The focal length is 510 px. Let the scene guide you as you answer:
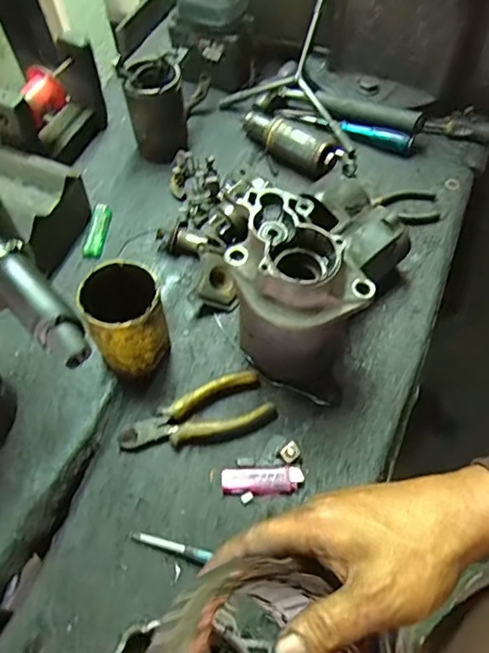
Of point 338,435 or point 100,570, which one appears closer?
point 100,570

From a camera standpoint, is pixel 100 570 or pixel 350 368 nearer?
pixel 100 570

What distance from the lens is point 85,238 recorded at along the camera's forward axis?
2.133 ft

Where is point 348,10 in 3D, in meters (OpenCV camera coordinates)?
(0.141, -0.428, 0.695)

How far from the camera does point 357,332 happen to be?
0.591 metres

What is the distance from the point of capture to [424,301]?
603 millimetres

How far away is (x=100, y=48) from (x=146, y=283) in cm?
71.0

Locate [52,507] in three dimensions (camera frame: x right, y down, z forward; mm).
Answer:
(-190, 178, 505)

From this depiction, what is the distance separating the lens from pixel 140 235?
2.103 feet

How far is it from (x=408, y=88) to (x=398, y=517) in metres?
0.649

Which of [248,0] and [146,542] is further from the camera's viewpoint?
[248,0]

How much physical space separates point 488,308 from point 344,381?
4.403ft

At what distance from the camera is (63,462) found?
1.705 ft

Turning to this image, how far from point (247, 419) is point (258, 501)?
0.080m

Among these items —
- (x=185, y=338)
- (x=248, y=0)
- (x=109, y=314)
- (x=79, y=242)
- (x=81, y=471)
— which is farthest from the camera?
(x=248, y=0)

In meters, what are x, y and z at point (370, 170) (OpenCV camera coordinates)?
(0.173, -0.215, 0.705)

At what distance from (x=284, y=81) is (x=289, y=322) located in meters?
0.446

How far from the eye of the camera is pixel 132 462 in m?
0.514

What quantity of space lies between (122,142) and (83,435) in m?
0.441

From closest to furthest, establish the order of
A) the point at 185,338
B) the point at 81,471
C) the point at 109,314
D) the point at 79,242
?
1. the point at 109,314
2. the point at 81,471
3. the point at 185,338
4. the point at 79,242

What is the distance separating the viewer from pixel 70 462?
522mm

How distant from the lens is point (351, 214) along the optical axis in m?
0.576

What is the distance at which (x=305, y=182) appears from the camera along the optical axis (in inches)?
27.68
